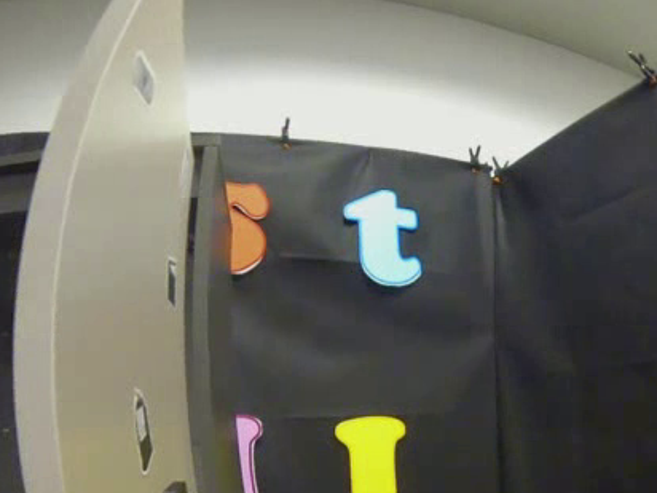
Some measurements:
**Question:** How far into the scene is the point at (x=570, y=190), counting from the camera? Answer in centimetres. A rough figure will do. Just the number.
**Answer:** 101

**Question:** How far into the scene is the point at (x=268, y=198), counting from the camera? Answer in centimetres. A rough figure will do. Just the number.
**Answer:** 114

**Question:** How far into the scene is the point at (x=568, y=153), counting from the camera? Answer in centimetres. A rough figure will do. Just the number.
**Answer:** 103

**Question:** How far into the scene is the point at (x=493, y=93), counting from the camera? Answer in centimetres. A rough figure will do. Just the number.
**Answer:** 167

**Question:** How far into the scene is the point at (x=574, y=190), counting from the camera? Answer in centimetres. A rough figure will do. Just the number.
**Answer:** 99

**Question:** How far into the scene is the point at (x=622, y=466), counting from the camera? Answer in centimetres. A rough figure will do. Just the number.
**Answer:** 71

